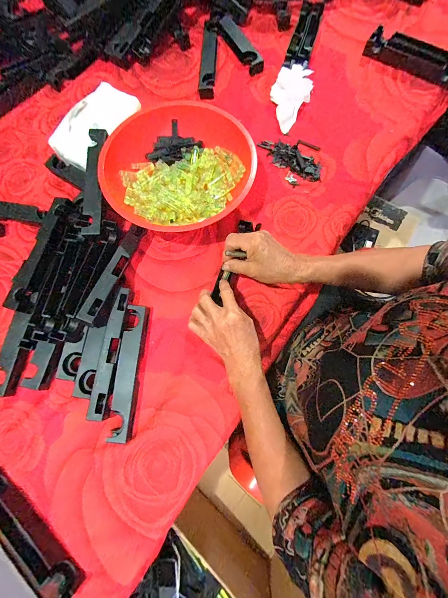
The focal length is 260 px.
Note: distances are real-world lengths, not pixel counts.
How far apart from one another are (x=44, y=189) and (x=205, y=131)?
32.6 centimetres

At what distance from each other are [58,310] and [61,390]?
122mm

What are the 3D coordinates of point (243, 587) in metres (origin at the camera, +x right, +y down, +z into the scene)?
(0.047, 0.704, 0.633)

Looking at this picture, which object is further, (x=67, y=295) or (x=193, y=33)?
(x=193, y=33)

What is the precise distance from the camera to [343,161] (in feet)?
1.634

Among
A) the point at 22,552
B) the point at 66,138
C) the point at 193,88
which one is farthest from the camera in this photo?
the point at 193,88

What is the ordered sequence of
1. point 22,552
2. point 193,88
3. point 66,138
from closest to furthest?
point 22,552 < point 66,138 < point 193,88

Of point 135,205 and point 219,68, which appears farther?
point 219,68

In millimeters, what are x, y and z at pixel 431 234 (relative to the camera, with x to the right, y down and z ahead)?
(799, -249, 996)

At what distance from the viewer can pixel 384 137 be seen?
514mm

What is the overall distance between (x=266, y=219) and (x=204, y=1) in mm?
539

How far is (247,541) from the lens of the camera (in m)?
0.778

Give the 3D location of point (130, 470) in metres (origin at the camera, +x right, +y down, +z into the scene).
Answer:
(-0.133, 0.246, 0.370)

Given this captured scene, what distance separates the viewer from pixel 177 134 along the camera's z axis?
48.6cm

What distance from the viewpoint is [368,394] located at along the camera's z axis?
0.747 feet

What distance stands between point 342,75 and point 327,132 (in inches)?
6.56

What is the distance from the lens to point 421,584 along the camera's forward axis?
13.9cm

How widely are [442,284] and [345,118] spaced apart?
450 mm

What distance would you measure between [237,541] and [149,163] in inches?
40.04

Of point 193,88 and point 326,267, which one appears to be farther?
point 193,88

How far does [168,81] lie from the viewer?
1.878 ft

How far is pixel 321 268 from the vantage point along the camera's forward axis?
0.367 metres

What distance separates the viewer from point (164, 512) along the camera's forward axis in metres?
0.352
